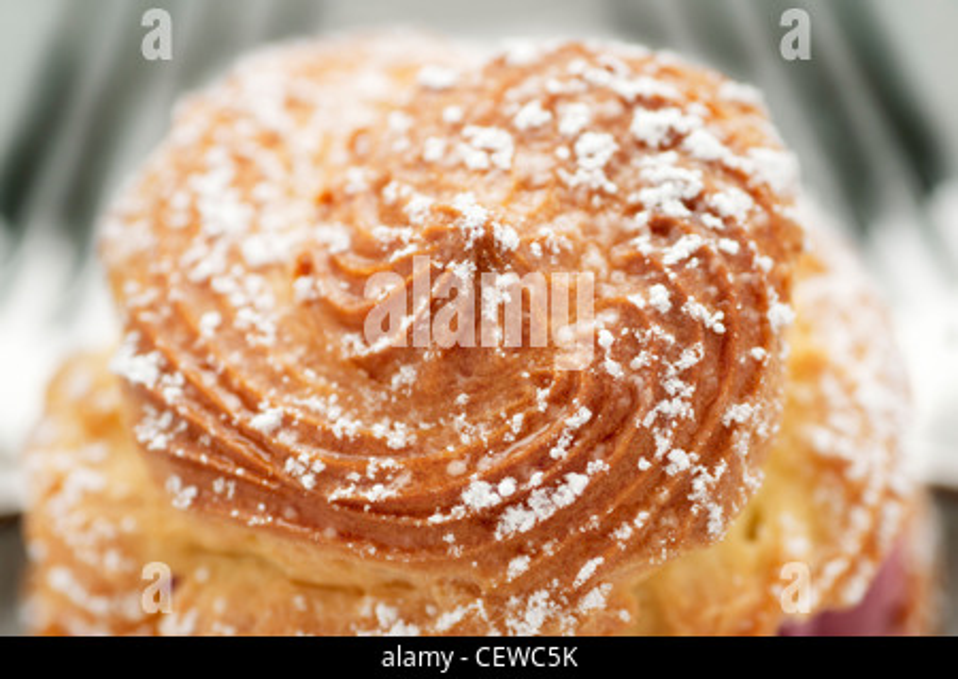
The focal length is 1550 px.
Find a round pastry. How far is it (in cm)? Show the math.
Location: (456, 411)
Edge pixels: (67, 367), (897, 367)
Apparent size = 897 − 67 = 830 px
Actual size ≈ 6.5 cm
Depth = focal length × actual size ÷ apparent size = 1550 × 6.5 ÷ 830 = 12.1 cm
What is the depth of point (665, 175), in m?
0.119
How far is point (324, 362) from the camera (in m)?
0.121
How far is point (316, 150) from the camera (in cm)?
13.5
